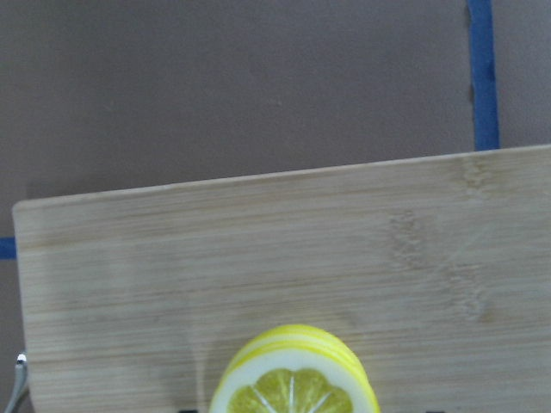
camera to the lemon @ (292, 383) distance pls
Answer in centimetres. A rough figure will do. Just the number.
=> 14
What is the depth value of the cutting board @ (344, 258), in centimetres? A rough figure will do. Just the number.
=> 16
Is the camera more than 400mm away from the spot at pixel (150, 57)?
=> no
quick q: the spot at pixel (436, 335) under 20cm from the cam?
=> yes
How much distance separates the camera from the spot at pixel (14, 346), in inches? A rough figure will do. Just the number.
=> 7
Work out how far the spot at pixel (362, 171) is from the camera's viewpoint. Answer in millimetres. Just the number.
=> 156
